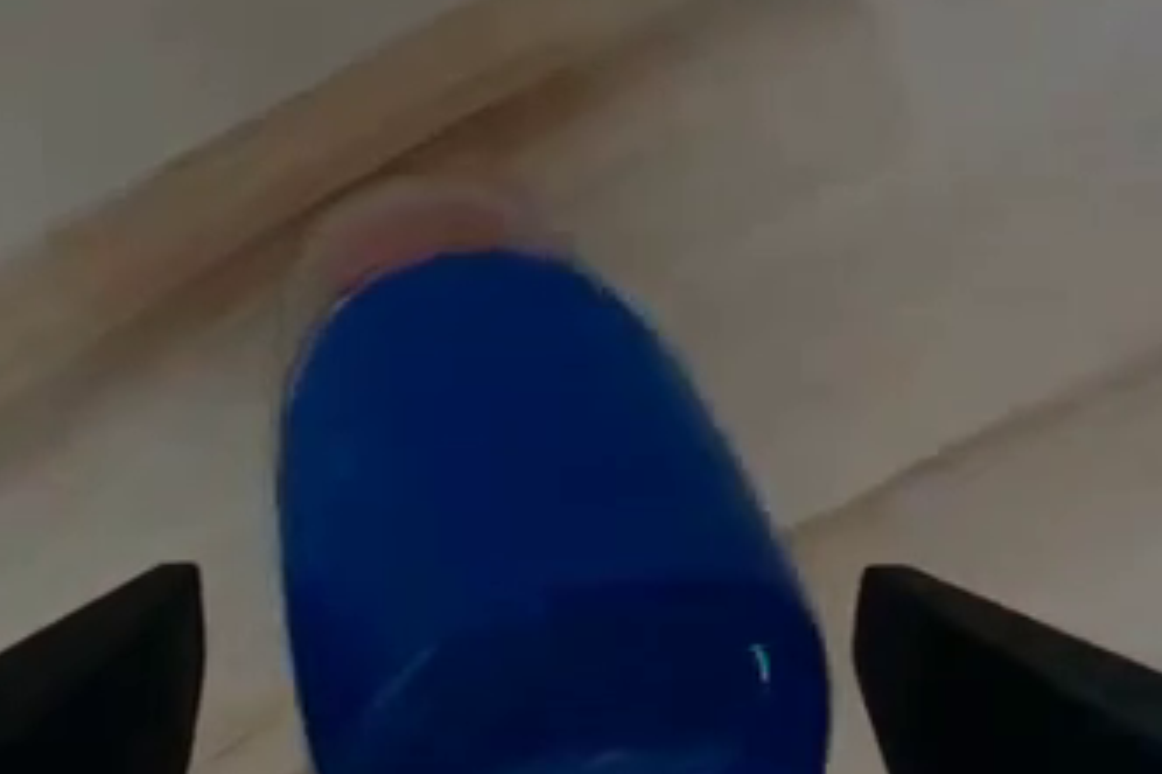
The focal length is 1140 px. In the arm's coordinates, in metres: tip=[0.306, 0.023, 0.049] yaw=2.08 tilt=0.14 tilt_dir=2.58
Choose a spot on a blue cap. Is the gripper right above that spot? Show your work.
Blue cap: at (537, 656)
Going straight down, the gripper lands at: (546, 623)
Offset right in the picture ≈ -0.008 m
Offset up in the picture ≈ 0.012 m, ignoring height (the point only appears below the landing spot because of the viewpoint)
Picture right, in the arm's axes = (cos(yaw), sin(yaw)) = (cos(2.08), sin(2.08)) = (-0.487, 0.873)
Picture up, in the arm's axes = (-sin(yaw), cos(yaw)) = (-0.873, -0.487)
Move = offset right · picture right + offset up · picture up = -0.008 · (-0.487, 0.873) + 0.012 · (-0.873, -0.487) = (-0.007, -0.013) m
New position = tip + move = (0.306, 0.023) + (-0.007, -0.013) = (0.299, 0.010) m
Distance to move = √((-0.007)² + (-0.013)²) = 0.015 m
Lined up (within 0.02 m)? 0.015 < 0.02, so yes
